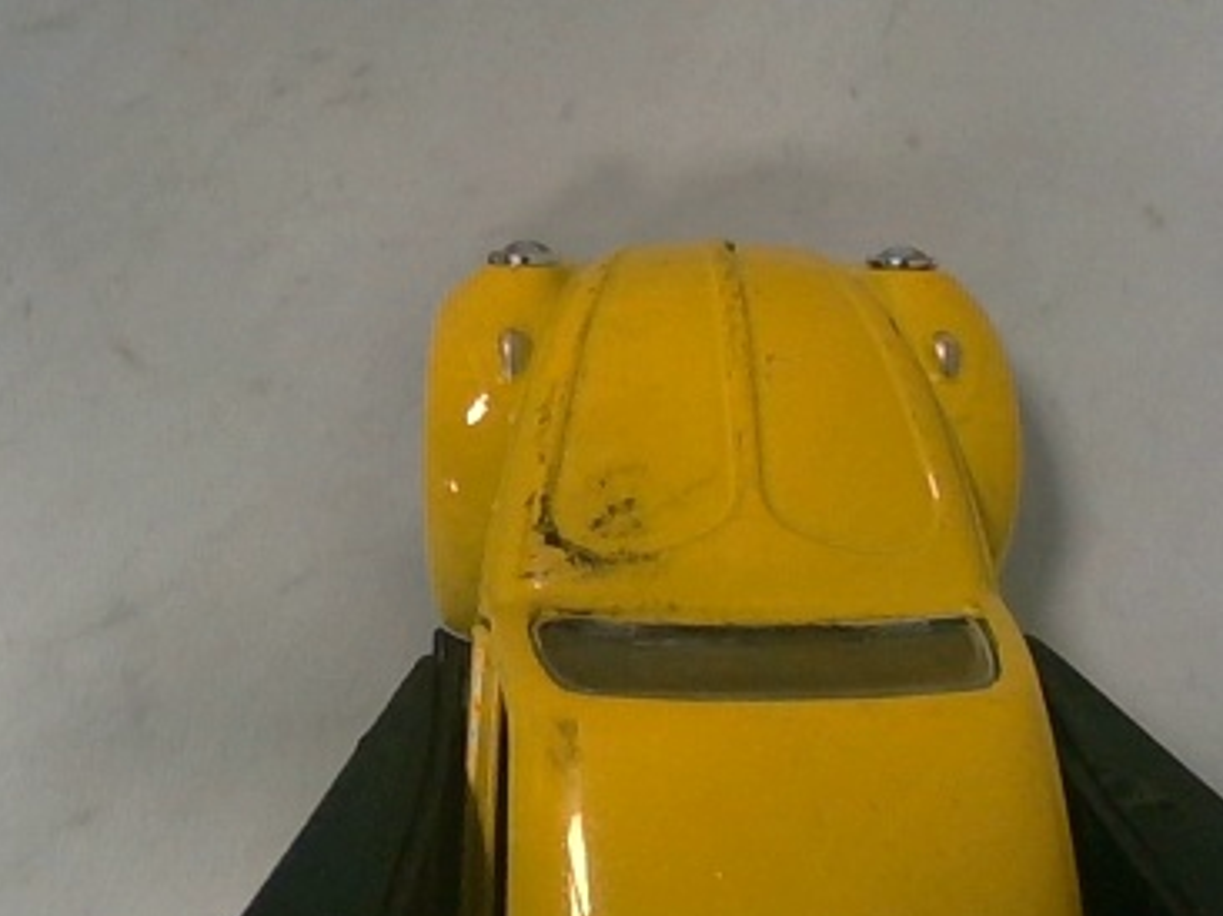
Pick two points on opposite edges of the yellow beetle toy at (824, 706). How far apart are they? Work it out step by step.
Physical size ≈ 3.6 cm
Edges: (469, 721), (1040, 697)
Size in pixels = sqrt((1040 - 469)^2 + (721 - 697)^2) = 572 px
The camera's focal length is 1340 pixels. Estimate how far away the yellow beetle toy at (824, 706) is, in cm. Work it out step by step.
Distance = focal length * physical size / size in pixels = 1340 * 3.6 / 572 = 8.4 cm
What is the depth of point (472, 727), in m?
0.086
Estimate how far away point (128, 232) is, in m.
0.125
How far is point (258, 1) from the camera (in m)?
0.134
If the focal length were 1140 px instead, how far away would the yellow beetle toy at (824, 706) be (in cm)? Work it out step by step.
Distance = focal length * physical size / size in pixels = 1140 * 3.6 / 572 = 7.2 cm
